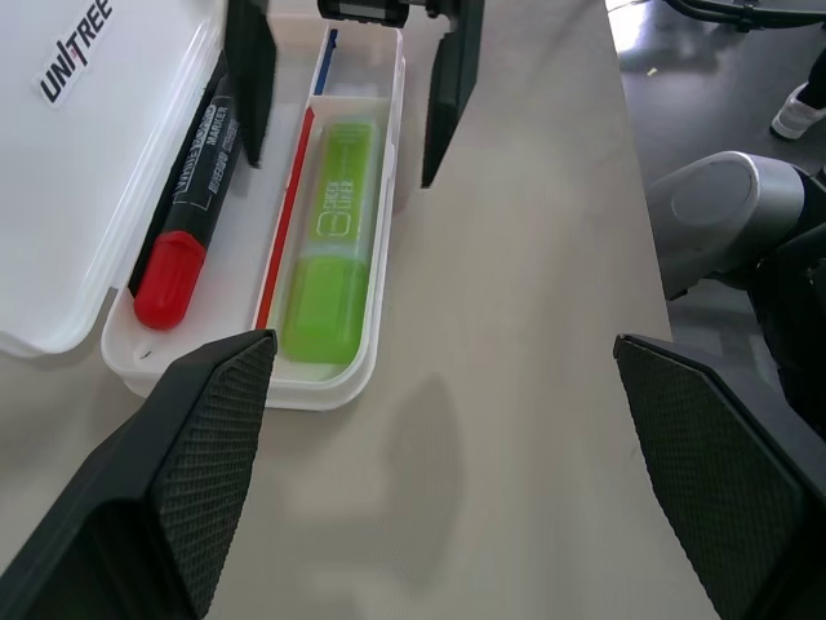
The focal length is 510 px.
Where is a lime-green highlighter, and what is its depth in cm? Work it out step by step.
Location: (328, 289)
Endpoints: (304, 234), (371, 247)
Size in the image = sqrt((371 - 304)^2 + (247 - 234)^2) = 68 px
Actual size ≈ 2.4 cm
Depth = focal length * actual size / size in the image = 510 * 2.4 / 68 = 18.0 cm
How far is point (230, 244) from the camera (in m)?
0.19
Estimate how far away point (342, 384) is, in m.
0.16
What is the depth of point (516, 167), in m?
0.22
